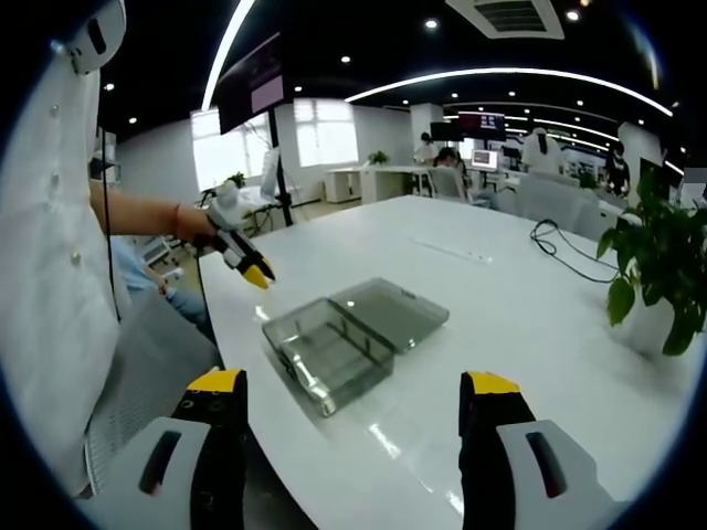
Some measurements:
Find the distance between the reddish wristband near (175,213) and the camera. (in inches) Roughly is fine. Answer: 12
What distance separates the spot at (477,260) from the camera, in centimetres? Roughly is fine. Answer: 53
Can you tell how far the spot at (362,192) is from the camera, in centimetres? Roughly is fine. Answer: 409
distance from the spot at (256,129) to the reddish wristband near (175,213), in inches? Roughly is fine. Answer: 193
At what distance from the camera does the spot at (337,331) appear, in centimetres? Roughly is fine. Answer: 36
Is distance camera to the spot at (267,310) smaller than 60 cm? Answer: Yes
